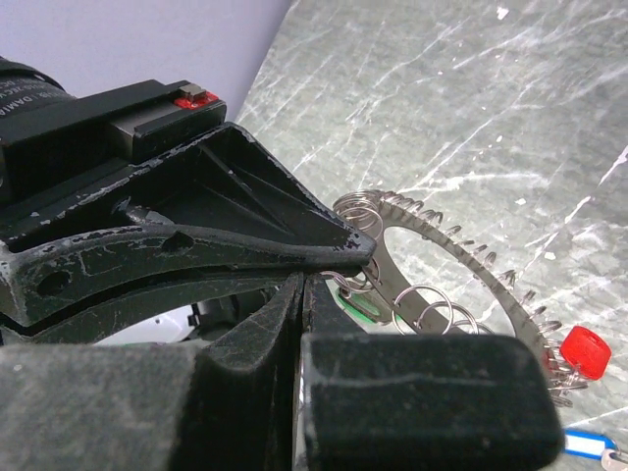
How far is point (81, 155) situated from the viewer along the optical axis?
0.380ft

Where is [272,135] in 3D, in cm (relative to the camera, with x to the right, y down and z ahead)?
(-7.8, -15.3, 61.1)

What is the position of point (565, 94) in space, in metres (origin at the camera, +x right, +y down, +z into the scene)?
(0.234, -0.132, 0.366)

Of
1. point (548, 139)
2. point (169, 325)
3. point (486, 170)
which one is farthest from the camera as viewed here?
point (169, 325)

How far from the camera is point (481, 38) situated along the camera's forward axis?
418 millimetres

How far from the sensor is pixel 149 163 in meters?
0.12

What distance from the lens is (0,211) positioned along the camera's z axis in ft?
0.30

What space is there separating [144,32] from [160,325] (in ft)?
1.33

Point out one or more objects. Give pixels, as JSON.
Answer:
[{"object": "red tag", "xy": [586, 350]}, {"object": "keyring", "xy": [453, 263]}, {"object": "green-headed key", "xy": [361, 308]}]

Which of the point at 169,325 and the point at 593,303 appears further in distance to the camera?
the point at 169,325

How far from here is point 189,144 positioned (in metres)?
0.14

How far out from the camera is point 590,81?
13.96 inches

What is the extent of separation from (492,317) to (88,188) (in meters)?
0.39

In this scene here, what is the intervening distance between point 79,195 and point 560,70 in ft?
1.40

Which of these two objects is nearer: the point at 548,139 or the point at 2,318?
the point at 2,318

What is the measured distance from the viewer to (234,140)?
0.16m

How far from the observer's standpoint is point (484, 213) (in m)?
0.41

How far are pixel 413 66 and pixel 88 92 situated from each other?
0.45m
